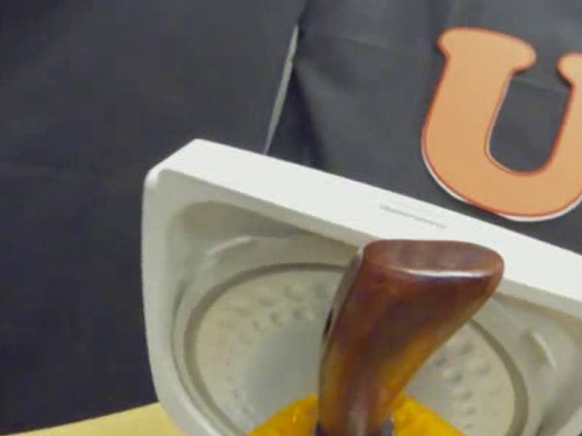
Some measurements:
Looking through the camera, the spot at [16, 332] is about 0.795 metres away.
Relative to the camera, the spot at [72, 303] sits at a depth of 0.778 metres.
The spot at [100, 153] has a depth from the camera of 0.707 metres.
